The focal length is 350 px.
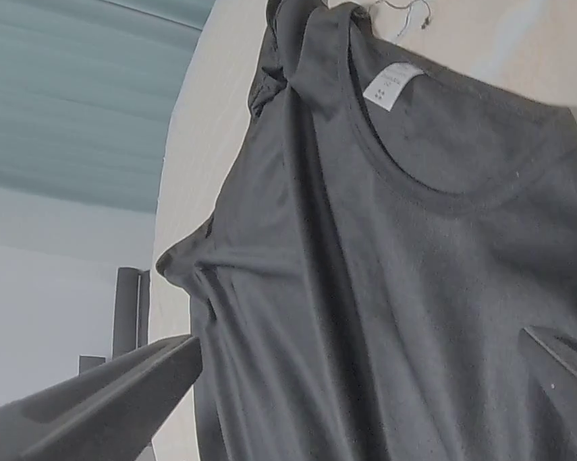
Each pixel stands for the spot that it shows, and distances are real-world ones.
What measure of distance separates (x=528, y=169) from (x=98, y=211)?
2945 mm

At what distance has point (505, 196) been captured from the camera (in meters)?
0.119

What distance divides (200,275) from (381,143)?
1.222 feet

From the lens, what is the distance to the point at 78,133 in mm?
2005

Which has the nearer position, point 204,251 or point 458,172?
point 458,172

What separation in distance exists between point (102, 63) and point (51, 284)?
1.727m

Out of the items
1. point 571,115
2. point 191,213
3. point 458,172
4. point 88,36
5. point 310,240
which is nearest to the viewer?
point 571,115

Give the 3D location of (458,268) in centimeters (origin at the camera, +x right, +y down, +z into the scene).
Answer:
(7.1, 1.8, 13.8)

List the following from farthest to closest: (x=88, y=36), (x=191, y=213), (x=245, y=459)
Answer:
(x=88, y=36), (x=191, y=213), (x=245, y=459)

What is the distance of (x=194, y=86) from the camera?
41.46 inches

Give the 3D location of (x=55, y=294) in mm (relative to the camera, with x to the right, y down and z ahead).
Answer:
(-1749, 528, 2454)

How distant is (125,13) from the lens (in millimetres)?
1406

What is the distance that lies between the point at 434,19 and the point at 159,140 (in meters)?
2.242

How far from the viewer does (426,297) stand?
0.152 metres

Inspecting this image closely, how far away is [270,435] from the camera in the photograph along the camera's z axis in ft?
0.951

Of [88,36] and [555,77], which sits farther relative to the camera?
[88,36]

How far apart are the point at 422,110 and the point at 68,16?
1901 mm

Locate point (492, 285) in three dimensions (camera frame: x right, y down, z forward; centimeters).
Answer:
(7.8, 2.4, 12.2)

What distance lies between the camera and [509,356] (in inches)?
4.43

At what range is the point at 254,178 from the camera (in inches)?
14.89

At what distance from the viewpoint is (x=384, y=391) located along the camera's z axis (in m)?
0.176

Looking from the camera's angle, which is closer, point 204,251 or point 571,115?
point 571,115

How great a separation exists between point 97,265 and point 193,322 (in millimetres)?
2324
